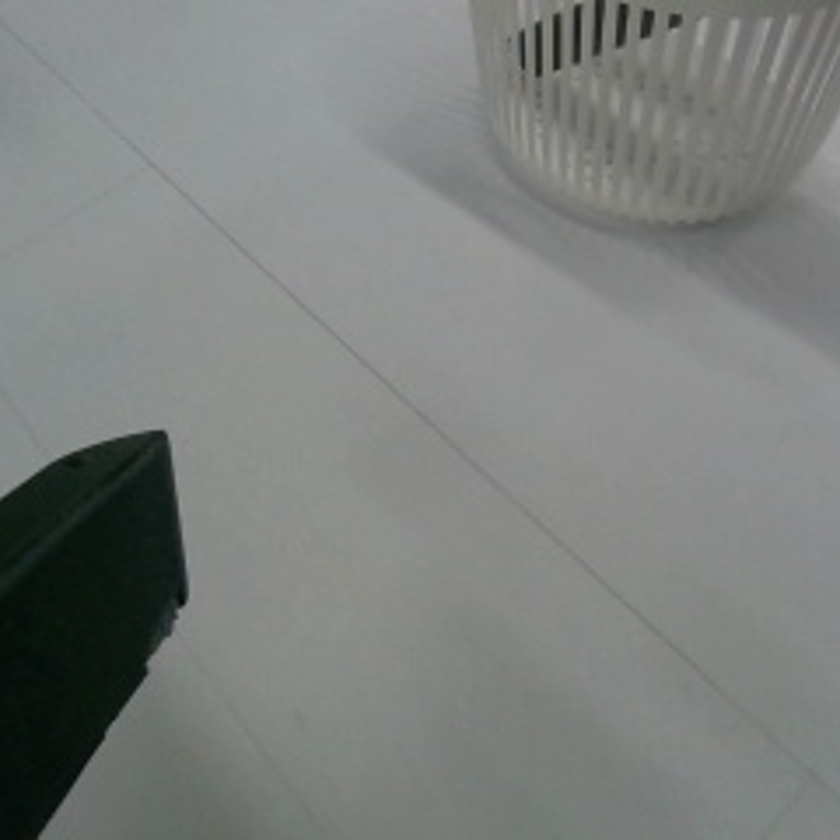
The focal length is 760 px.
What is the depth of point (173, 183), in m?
0.293
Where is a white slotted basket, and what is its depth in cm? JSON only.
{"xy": [663, 99], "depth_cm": 21.8}
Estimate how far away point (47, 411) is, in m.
0.244
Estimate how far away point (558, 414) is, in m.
0.230
